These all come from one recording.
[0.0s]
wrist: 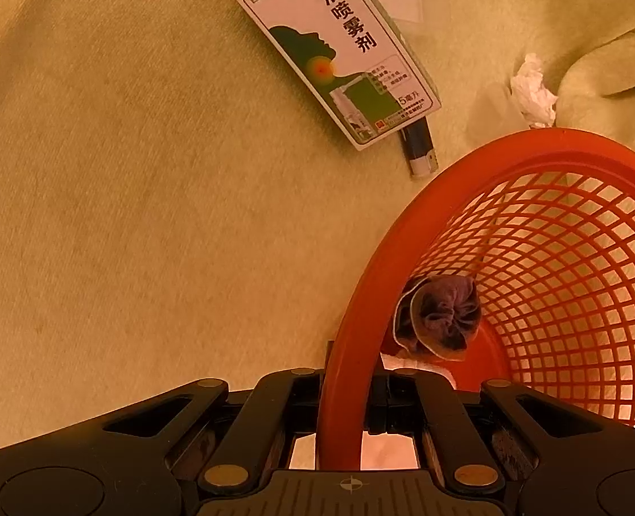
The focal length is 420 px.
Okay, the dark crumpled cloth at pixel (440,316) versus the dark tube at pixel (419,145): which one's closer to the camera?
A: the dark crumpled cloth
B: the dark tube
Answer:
A
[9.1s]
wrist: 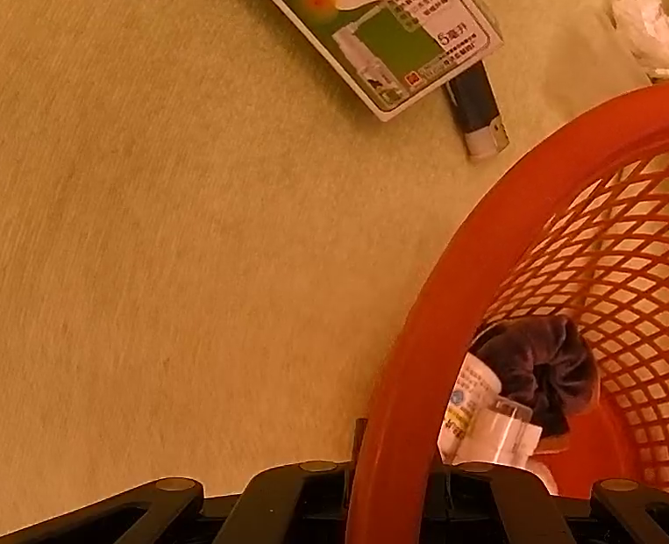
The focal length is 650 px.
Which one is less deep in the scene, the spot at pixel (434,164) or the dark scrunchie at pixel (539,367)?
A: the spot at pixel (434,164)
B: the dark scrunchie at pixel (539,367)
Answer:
B
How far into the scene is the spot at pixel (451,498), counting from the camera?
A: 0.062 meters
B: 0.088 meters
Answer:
B
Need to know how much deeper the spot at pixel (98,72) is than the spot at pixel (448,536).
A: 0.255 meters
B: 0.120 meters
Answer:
B
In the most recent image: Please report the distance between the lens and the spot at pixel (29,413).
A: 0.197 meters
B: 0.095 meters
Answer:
A
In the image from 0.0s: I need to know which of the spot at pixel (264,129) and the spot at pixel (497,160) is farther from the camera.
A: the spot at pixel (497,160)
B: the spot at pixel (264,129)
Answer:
B
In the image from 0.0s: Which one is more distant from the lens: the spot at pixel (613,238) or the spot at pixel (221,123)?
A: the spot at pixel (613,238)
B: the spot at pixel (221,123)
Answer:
B
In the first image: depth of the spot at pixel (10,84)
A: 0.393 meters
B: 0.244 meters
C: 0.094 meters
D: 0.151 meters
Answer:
D
